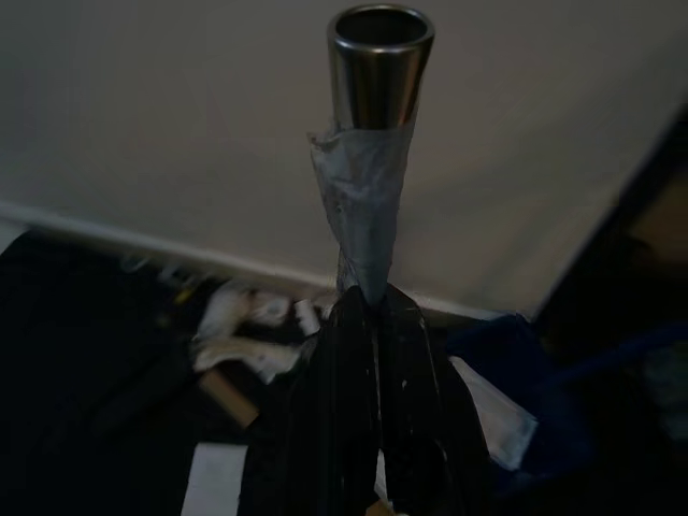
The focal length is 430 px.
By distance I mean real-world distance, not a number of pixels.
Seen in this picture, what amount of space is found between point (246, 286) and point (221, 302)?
0.060 meters

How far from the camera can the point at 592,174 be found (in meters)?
0.421

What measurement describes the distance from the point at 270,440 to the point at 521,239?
50.6cm

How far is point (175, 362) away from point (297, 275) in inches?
10.63

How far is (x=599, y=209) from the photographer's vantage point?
1.494ft

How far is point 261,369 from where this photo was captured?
749 mm

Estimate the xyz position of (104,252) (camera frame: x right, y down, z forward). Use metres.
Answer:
(-0.517, -0.017, 0.919)

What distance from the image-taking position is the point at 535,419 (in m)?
0.698

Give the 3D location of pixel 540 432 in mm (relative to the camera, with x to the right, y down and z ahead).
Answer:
(318, 282, 698)

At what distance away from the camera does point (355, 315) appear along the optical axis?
82mm

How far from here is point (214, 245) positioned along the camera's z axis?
790mm

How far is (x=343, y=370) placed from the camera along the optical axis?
0.071 m

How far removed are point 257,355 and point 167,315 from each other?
21.0 cm

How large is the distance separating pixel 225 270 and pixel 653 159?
2.260ft

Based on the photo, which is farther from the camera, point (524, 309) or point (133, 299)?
point (133, 299)

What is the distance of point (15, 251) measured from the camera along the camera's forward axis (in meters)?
0.937

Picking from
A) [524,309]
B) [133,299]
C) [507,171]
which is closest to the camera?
[507,171]

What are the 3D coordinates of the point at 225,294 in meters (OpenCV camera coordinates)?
(-0.225, 0.064, 0.808)

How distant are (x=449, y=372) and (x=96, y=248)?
3.340 feet

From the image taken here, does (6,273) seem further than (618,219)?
Yes

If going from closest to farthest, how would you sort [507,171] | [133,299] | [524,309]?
1. [507,171]
2. [524,309]
3. [133,299]

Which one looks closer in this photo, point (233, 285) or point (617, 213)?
point (617, 213)

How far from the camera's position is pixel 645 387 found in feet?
2.378
